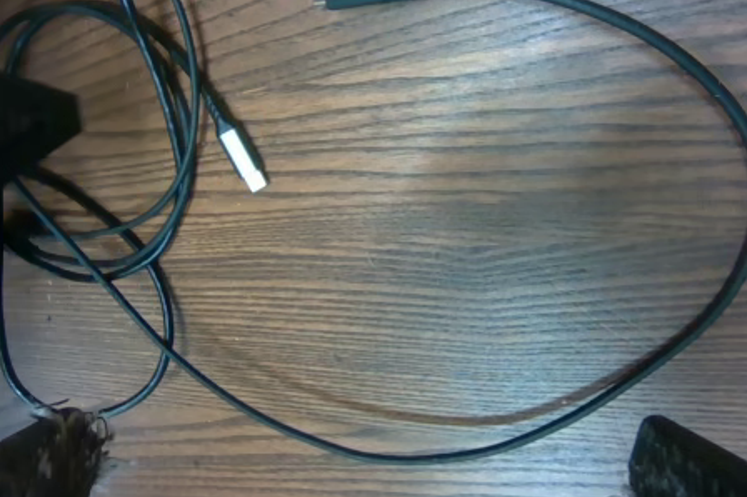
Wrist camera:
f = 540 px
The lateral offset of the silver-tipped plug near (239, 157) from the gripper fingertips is 2.3 in to the left.
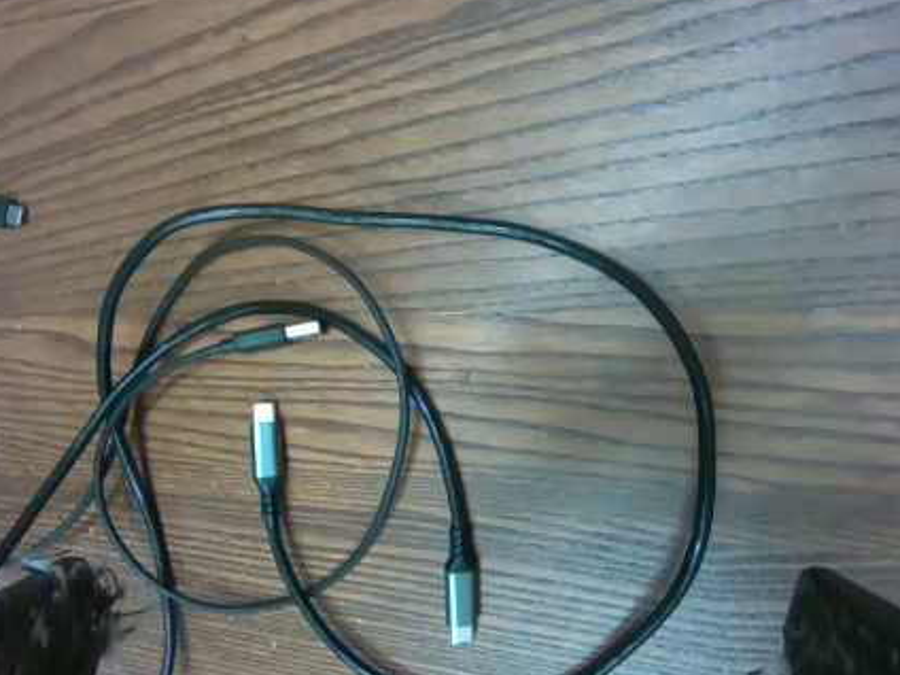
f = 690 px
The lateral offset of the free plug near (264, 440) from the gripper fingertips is 2.9 in to the left.
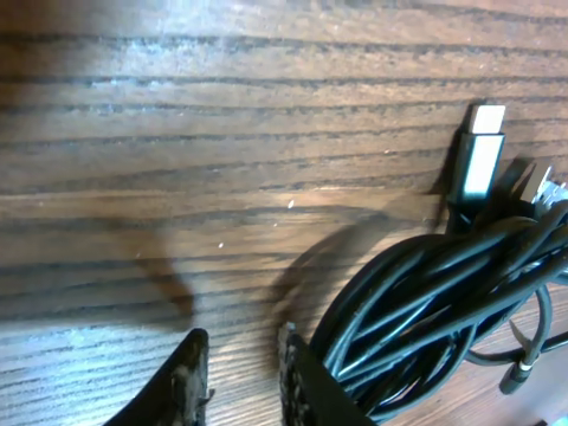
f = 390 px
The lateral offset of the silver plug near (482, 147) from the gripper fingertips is 2.6 in to the right.
